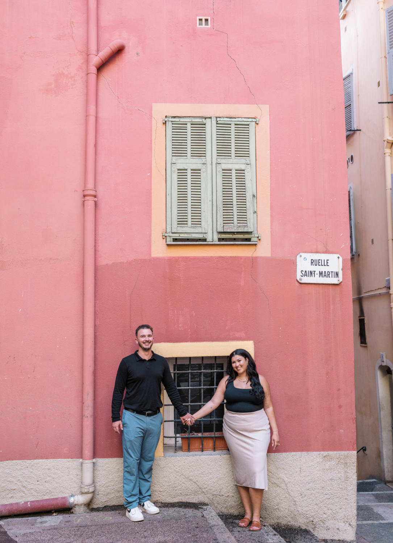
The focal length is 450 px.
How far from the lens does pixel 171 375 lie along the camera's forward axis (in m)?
4.80

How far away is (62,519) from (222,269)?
3.06 m

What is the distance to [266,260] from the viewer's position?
205 inches

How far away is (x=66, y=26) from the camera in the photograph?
527 cm

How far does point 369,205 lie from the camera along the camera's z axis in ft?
31.5

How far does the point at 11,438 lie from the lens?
4.81 meters

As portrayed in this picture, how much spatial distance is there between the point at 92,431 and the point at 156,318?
4.45 feet

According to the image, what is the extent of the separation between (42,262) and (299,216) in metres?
2.97

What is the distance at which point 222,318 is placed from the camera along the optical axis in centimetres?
511

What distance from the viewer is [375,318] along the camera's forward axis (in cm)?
930

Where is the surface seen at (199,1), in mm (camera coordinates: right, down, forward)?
(39, -3222, 5426)

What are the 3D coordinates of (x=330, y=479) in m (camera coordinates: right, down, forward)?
(1.49, 2.32, 5.05)

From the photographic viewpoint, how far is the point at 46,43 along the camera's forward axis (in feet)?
17.2

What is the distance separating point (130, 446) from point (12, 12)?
5.02 m

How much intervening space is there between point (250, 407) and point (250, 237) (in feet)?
6.14

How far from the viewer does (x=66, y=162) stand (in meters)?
5.13

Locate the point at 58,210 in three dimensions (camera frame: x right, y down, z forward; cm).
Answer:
(-154, -68, 508)

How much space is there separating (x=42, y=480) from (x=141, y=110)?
421cm
